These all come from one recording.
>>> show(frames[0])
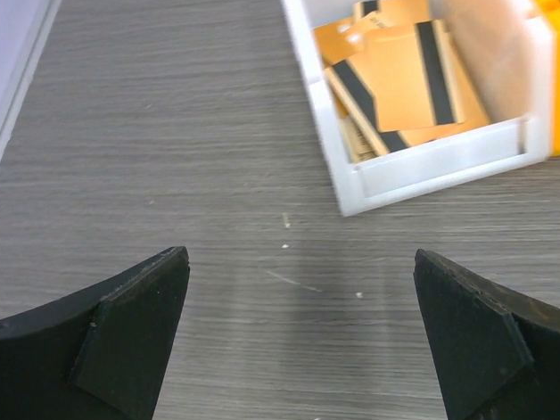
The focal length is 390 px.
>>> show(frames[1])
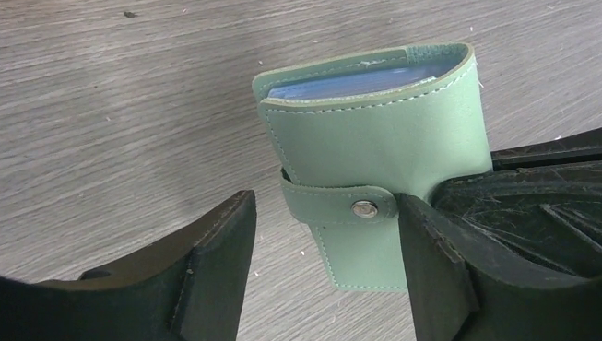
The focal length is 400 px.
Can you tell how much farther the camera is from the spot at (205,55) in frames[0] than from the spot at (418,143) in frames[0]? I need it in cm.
9.2 centimeters
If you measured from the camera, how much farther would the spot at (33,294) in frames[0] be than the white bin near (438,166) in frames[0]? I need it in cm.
7.1 centimeters
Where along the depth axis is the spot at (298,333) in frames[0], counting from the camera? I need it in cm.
22.6 centimeters
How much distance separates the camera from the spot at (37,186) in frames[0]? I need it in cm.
31.1 centimeters
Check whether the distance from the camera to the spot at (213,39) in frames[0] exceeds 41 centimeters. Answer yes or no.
no
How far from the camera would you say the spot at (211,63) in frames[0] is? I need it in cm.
32.0 centimeters
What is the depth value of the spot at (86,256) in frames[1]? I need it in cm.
22.2 centimeters
